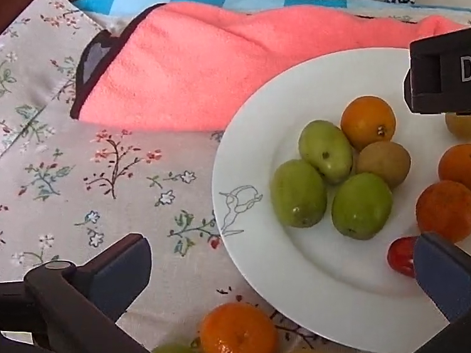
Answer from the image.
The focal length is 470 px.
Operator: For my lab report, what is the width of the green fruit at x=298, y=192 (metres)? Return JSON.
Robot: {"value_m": 0.027}
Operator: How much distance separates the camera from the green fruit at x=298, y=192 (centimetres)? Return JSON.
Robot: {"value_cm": 22.4}
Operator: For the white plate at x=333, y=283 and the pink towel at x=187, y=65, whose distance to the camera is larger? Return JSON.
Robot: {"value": "pink towel"}
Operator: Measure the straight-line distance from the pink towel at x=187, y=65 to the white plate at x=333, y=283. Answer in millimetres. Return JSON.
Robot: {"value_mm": 172}
